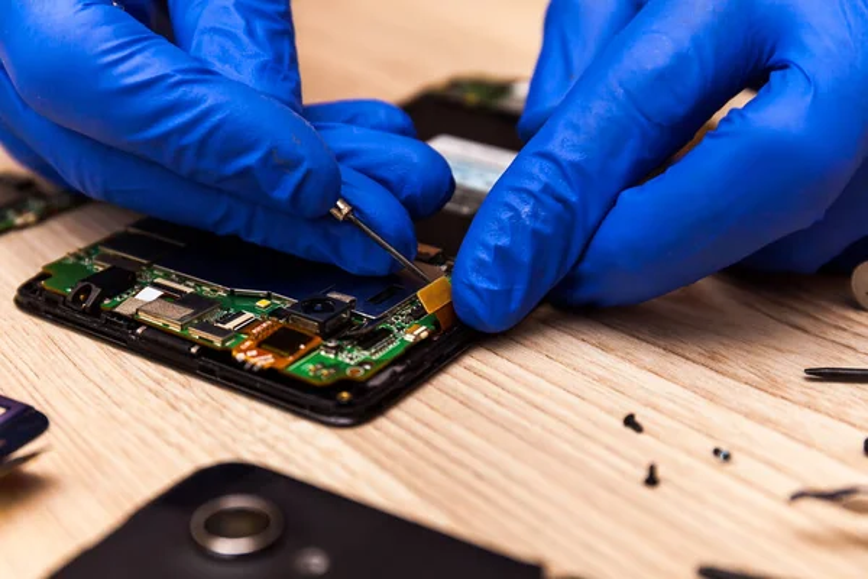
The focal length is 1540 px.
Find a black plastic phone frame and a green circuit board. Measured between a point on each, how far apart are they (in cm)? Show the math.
Black plastic phone frame: pixel (262, 382), depth ≈ 27.7 cm
Green circuit board: pixel (256, 316), depth ≈ 29.5 cm
Difference in the image plane ≈ 1.2 cm
Depth difference = 29.5 - 27.7 = 1.8 cm
Straight-line distance = sqrt(difference in the image plane^2 + depth difference^2) = sqrt(1.2^2 + 1.8^2) = 2.2 cm
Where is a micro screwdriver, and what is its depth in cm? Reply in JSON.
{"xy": [353, 219], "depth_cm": 30.2}
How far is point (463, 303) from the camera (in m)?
0.293
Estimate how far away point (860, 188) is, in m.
0.313
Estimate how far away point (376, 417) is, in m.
0.275
